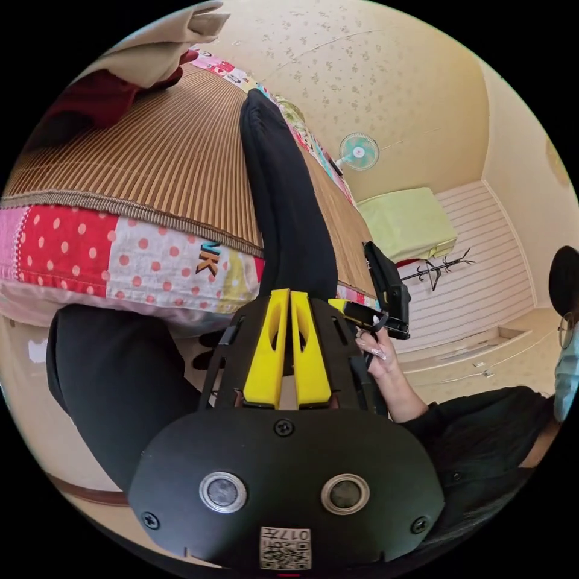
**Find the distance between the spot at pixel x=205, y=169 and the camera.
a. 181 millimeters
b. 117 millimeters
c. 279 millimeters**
a

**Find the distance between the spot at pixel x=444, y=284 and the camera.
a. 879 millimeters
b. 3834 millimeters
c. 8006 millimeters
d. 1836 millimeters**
d

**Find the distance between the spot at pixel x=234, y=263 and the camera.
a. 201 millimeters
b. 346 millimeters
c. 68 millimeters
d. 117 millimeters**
a

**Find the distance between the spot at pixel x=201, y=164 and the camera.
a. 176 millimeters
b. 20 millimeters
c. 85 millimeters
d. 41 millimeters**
a

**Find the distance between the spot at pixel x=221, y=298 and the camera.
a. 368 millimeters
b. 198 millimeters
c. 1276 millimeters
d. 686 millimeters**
b

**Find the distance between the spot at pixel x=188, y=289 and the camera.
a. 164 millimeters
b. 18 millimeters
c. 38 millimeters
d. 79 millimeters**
a

